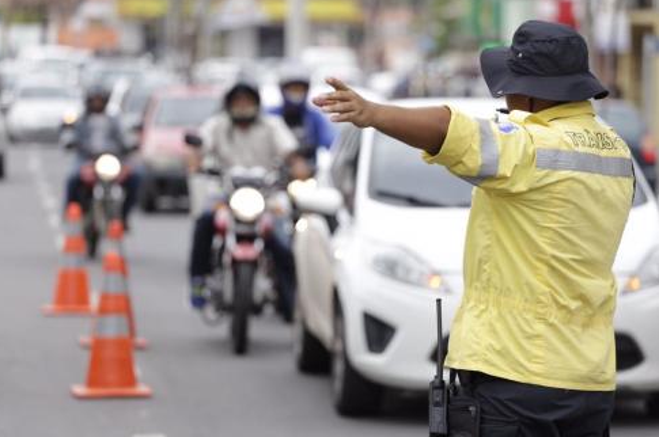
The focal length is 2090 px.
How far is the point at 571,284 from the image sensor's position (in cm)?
524

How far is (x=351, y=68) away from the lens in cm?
7469

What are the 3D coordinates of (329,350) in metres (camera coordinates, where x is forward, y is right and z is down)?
(11.98, 0.00, 0.76)

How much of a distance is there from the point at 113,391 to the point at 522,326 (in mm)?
5955

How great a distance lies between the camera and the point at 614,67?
5918 centimetres

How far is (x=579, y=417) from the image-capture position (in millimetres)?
5254

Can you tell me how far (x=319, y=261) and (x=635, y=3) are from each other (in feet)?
158

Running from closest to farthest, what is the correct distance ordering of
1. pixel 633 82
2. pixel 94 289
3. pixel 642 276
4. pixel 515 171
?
pixel 515 171, pixel 642 276, pixel 94 289, pixel 633 82

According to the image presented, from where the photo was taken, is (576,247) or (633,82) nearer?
(576,247)

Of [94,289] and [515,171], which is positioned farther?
[94,289]

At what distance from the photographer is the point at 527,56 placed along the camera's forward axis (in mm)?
5209

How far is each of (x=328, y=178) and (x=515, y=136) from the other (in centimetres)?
730

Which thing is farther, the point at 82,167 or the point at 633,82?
the point at 633,82

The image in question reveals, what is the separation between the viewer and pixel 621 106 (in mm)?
28122

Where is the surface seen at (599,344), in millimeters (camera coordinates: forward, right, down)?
(5311, 690, 321)

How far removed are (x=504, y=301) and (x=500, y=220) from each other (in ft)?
0.67

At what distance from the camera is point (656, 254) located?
1028 centimetres

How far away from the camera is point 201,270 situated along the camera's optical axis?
529 inches

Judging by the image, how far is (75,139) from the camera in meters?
20.3

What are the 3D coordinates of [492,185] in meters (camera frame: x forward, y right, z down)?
(5.07, 0.40, -0.08)

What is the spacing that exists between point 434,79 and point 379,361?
164 ft

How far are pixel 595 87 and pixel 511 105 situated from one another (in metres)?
0.22

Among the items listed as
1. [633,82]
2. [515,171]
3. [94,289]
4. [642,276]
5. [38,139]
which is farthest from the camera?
[633,82]
